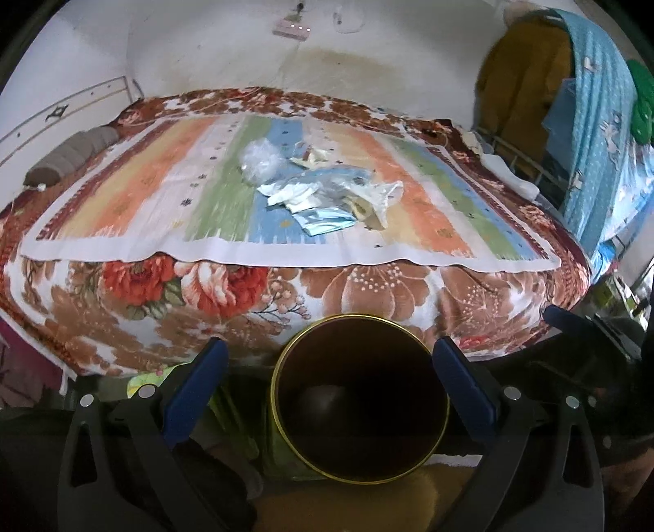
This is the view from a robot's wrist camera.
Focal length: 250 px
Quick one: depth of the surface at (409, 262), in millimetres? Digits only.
384

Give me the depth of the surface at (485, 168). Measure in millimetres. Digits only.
1049

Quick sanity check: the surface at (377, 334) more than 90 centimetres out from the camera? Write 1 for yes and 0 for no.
0

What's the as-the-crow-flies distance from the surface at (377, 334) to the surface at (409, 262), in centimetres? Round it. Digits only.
13

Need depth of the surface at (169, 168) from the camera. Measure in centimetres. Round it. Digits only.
47

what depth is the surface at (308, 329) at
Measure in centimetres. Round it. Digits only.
34

